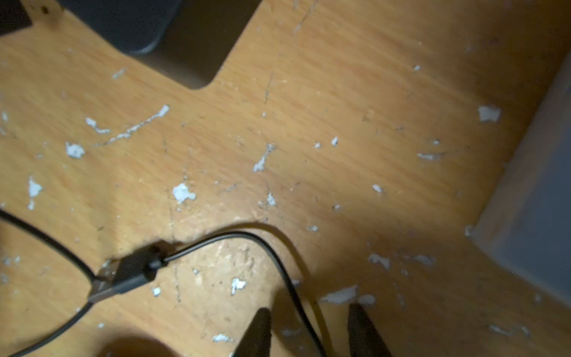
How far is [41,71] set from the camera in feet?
0.36

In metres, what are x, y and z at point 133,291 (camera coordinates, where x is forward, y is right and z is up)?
(0.111, -0.064, -0.045)

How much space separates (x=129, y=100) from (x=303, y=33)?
0.07 meters

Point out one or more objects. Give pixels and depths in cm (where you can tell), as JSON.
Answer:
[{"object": "loose black USB plug", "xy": [127, 269], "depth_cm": 10.4}, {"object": "black cable", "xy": [283, 272]}]

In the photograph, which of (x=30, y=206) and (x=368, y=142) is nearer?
(x=368, y=142)

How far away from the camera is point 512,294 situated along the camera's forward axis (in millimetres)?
85

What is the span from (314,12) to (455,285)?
10.7cm

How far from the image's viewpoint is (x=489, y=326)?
0.09 metres

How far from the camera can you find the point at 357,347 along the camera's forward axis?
2.99 inches

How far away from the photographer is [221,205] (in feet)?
0.33

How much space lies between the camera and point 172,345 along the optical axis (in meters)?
0.11

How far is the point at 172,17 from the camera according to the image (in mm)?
68

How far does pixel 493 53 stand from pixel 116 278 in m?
0.16

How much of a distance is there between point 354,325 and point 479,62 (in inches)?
3.73

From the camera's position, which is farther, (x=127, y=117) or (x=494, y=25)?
(x=127, y=117)

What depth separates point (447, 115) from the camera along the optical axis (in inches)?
3.34

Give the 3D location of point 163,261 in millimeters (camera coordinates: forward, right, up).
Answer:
(104, -49, -31)
